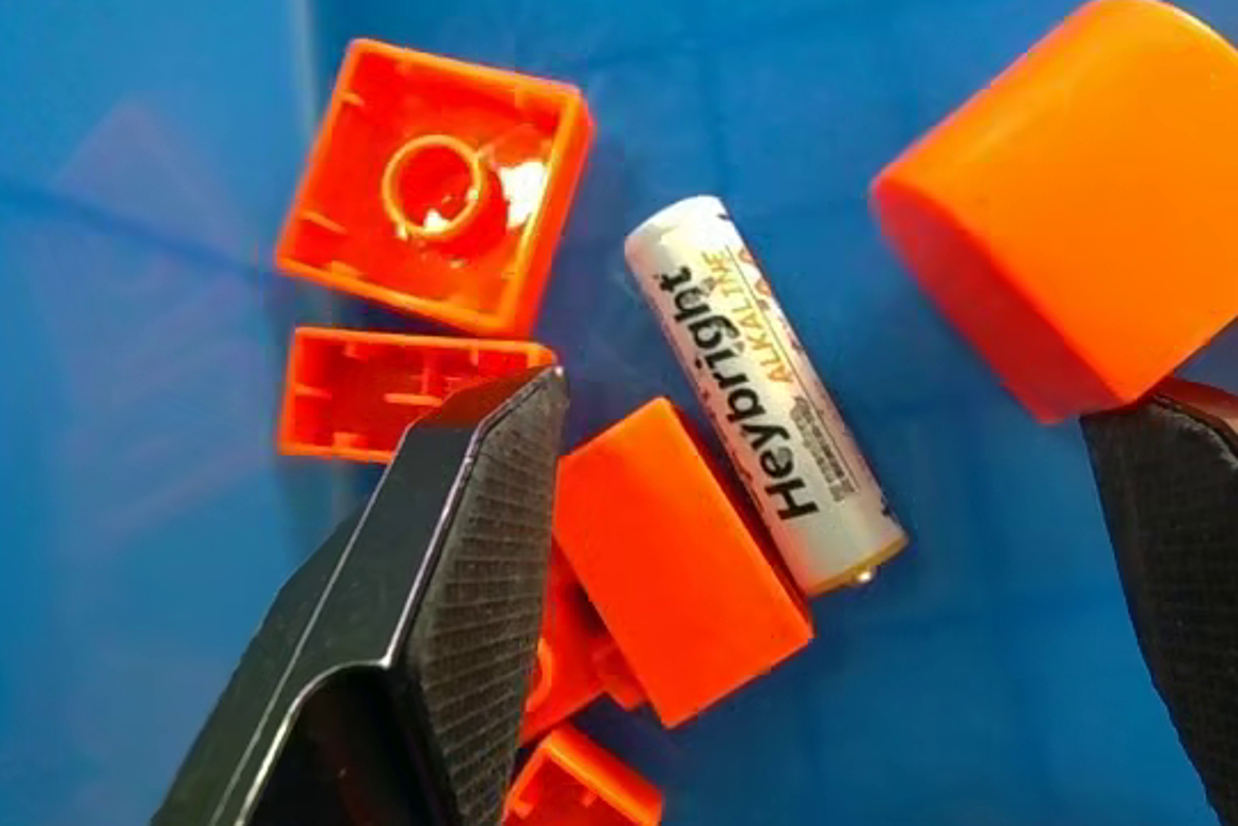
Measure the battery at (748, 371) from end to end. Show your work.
Actual size ≈ 5.2 cm
Edge pixels: (661, 211), (862, 580)
Size in the image = √((862 − 661)² + (580 − 211)²) = 420 px
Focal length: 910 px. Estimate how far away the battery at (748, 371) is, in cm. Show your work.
Distance from the camera = focal length × actual size / size in the image = 910 × 5.2 / 420 = 11.3 cm
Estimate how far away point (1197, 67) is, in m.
0.081
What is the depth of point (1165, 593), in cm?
8.0
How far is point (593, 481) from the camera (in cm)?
11.2
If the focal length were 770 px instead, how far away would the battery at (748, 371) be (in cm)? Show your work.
Distance from the camera = focal length × actual size / size in the image = 770 × 5.2 / 420 = 9.5 cm
